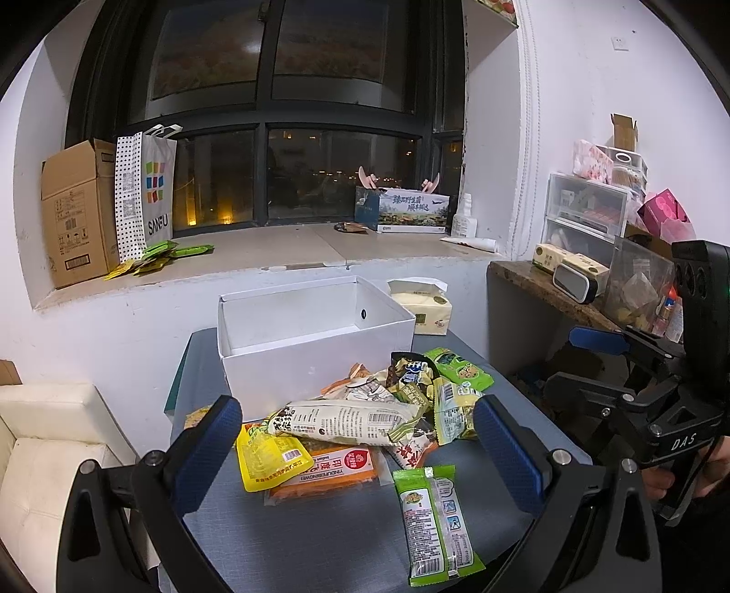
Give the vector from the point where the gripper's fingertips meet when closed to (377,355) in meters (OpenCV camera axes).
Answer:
(0.026, 0.025, 0.291)

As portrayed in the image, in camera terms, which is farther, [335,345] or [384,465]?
[335,345]

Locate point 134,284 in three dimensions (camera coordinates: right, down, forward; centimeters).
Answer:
(-51.8, -7.1, 48.7)

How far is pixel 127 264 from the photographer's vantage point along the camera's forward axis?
0.564 metres

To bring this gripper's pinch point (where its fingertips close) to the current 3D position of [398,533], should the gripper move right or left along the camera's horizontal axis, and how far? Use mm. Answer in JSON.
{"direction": "right", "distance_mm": 41}

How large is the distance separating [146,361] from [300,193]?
841 millimetres

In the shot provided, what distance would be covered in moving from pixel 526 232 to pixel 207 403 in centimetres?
98.9

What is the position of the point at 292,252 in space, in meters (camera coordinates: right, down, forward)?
(-0.176, -0.165, 0.700)

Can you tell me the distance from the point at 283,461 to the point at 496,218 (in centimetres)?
92.0

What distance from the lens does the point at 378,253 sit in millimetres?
717

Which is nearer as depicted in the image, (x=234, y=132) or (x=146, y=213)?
(x=146, y=213)

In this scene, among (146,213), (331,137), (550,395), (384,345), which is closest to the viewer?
(550,395)

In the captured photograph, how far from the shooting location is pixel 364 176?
1.033 meters

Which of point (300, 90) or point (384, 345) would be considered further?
point (300, 90)

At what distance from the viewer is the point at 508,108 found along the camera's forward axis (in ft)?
2.099

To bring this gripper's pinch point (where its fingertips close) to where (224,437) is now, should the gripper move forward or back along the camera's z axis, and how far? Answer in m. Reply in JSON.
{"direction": "back", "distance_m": 0.040}

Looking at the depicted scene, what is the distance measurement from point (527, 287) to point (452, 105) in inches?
34.99

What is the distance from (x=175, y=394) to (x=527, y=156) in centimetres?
124.6

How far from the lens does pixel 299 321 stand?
561 millimetres

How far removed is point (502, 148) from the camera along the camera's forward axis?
724 millimetres

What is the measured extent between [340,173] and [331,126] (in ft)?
0.682

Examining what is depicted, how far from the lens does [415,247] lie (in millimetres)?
814

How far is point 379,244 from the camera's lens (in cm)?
80.5

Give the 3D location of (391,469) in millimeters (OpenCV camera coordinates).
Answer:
(39, 195, 317)

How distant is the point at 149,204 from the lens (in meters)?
0.650

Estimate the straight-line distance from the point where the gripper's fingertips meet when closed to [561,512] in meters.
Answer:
0.102

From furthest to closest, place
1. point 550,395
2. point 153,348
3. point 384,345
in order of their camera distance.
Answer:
point 153,348, point 384,345, point 550,395
